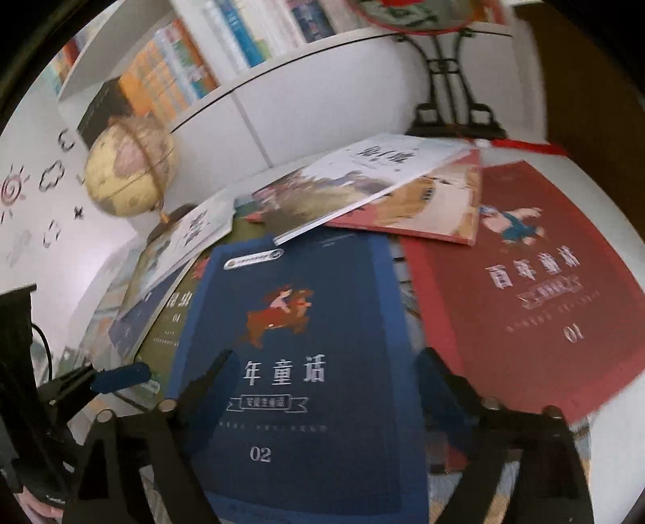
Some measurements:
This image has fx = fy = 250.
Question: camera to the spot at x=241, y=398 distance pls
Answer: approx. 5.2 in

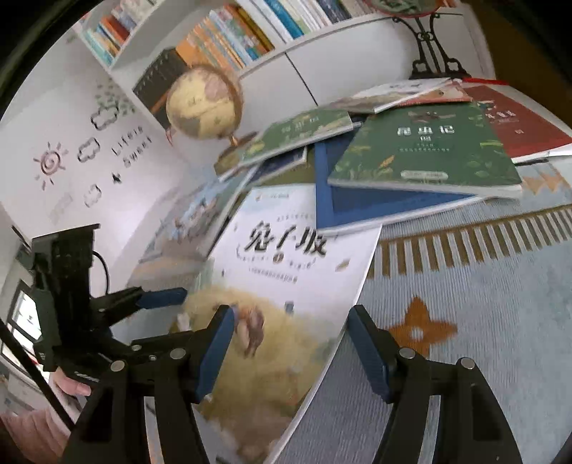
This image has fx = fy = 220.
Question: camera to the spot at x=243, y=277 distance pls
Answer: approx. 7.5 in

